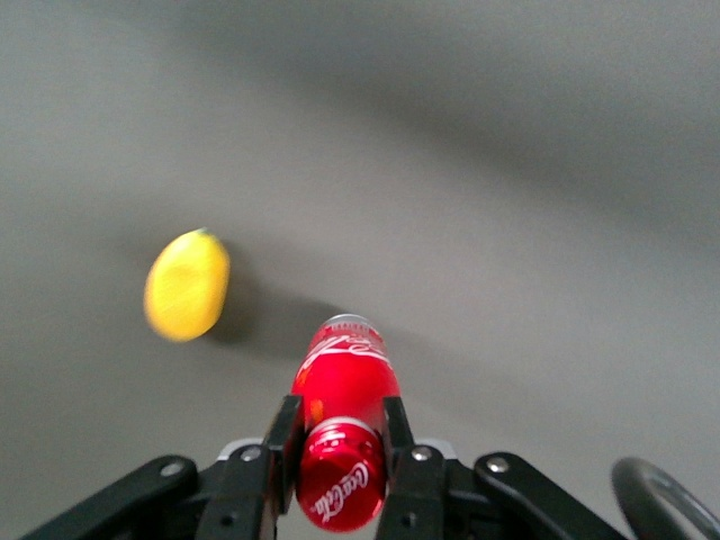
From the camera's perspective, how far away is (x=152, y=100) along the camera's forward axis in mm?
331

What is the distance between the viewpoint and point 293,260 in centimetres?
35.4

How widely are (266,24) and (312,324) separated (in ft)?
0.78

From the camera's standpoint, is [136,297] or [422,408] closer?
[136,297]

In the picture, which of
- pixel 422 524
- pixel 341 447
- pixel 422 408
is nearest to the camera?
pixel 422 524

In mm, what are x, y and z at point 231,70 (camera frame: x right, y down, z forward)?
(-102, -153, 329)

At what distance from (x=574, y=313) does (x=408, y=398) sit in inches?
6.31

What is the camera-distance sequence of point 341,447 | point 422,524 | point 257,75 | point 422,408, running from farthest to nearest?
point 422,408 → point 257,75 → point 341,447 → point 422,524

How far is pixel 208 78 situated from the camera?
32.9 centimetres

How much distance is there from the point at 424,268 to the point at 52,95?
0.32 m

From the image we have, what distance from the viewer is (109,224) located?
34.4cm

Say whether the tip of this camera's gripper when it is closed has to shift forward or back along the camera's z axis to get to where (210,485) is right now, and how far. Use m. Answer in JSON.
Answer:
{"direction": "back", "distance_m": 0.053}

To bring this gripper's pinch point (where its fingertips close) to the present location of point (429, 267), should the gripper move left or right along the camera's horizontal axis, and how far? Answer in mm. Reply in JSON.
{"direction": "right", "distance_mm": 63}

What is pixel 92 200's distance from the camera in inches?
13.44

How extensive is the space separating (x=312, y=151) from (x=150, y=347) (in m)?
0.21

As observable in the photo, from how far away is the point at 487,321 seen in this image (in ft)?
1.21

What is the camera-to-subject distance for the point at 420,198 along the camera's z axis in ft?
1.15

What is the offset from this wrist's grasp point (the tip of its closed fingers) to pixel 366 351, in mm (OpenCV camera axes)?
(10, -17, 40)

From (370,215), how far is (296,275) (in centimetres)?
7.8

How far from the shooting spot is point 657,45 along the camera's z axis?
0.34m

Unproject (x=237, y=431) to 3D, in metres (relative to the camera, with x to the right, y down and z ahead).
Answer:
(-0.111, 0.141, 0.377)

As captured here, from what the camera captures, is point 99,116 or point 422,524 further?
point 99,116

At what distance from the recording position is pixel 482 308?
1.203 feet

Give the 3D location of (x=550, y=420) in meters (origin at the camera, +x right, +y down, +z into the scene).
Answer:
(0.167, 0.134, 0.387)

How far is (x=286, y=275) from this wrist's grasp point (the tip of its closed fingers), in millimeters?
214

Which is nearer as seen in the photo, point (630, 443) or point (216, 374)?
point (216, 374)

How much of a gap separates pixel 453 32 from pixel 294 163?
16.0 centimetres
